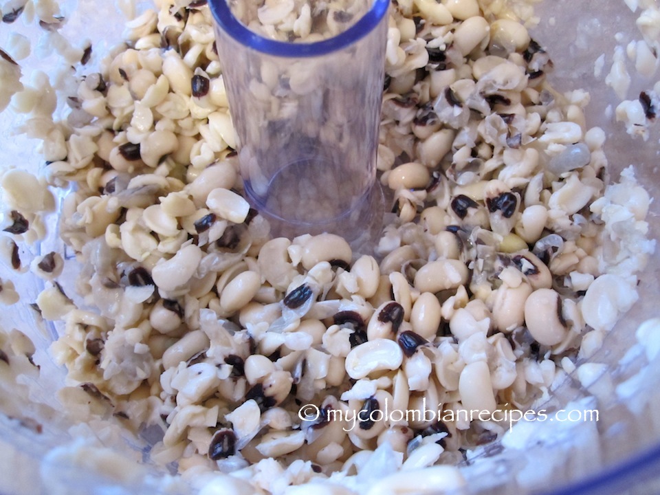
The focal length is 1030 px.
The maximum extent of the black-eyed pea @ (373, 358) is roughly 1.2 cm.
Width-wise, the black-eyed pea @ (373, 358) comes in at 0.7 cm.
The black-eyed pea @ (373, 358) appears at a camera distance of 21.4 cm.
